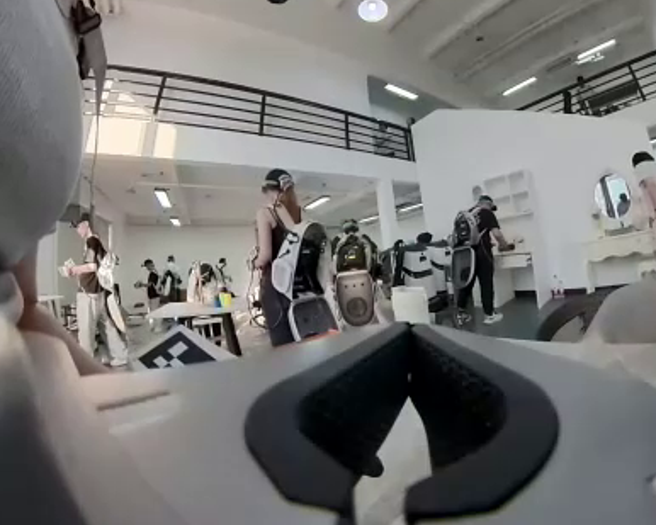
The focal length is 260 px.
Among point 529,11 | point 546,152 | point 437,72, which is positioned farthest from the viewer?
point 437,72

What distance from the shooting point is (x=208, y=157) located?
10.783 ft

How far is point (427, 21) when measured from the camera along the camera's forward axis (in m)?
3.943

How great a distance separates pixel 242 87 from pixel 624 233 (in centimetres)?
564.3

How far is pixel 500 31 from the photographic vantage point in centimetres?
358.4

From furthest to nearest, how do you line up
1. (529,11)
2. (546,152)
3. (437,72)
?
(437,72) > (529,11) > (546,152)

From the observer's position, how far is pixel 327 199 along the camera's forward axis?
220.44 inches

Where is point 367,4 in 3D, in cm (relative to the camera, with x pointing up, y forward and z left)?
(411.5, 283.8, -31.6)

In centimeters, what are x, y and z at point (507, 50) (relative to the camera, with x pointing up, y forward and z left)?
(545.5, 397.9, -435.7)

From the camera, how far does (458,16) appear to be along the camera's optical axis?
11.747ft

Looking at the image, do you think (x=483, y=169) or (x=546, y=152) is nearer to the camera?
(x=546, y=152)

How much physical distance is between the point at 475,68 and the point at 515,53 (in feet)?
4.251

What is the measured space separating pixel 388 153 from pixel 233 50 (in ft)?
11.332

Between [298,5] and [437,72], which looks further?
[437,72]

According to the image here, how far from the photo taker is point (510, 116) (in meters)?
2.672

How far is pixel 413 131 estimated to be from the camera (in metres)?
4.660

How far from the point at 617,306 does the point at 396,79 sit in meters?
6.168

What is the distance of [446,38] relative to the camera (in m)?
4.210

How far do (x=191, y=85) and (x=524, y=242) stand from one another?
5.358 metres

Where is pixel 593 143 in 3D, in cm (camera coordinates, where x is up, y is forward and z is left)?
(132.0, 177.0, -319.9)

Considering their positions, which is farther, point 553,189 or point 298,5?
point 298,5

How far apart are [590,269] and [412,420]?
3304 millimetres

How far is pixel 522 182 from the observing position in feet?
8.773
